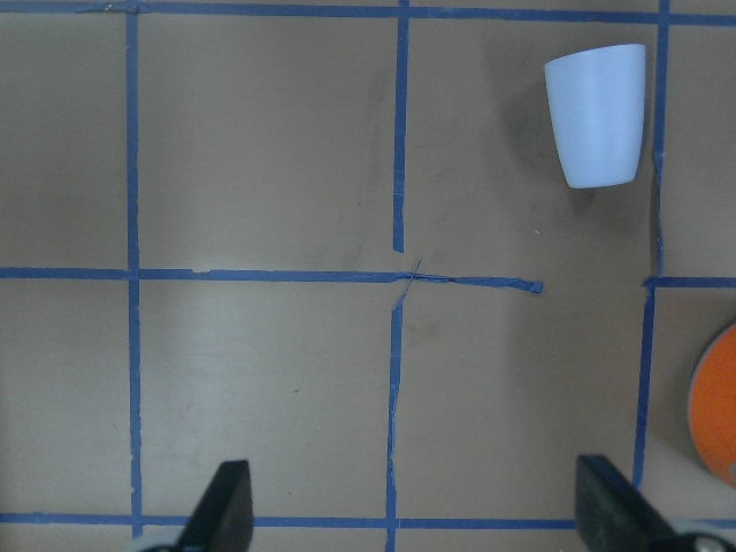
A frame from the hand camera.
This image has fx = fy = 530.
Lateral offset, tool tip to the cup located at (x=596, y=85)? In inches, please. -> 6.4 inches right
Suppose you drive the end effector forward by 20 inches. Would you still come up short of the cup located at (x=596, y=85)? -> no
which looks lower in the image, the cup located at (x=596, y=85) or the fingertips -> the fingertips
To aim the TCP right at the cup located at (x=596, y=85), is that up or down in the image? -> up
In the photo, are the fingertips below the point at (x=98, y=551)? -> no
